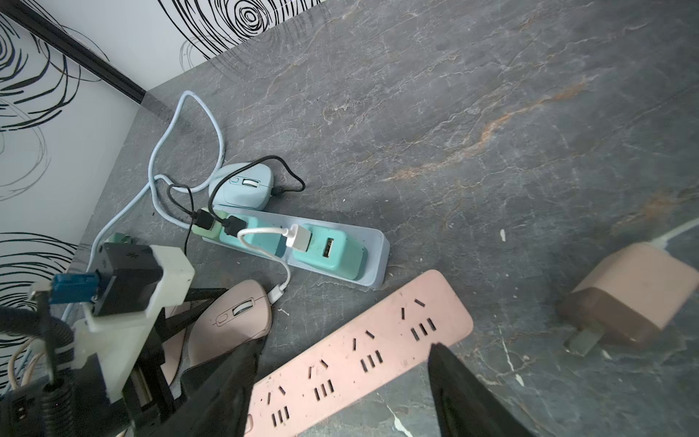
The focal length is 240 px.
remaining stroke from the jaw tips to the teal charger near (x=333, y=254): 7.1 cm
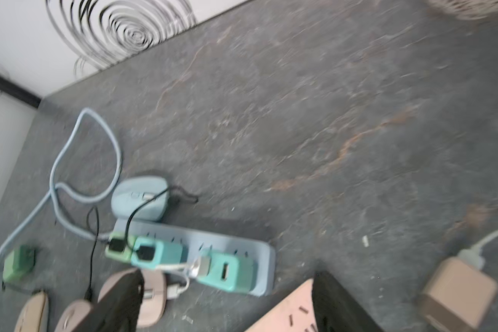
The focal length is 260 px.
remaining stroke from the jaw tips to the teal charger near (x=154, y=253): 11.7 cm
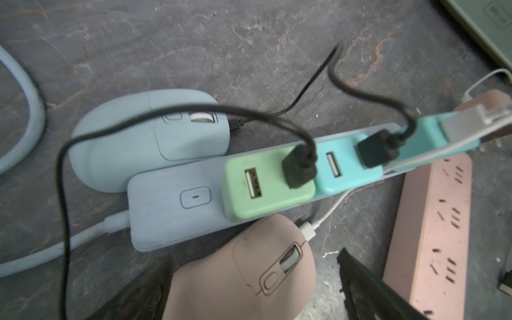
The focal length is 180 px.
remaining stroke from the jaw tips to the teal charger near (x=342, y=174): 1.4 cm
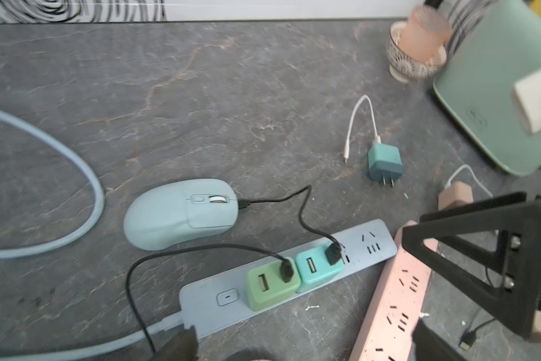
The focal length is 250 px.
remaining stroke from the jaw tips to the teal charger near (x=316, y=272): 9.6 cm
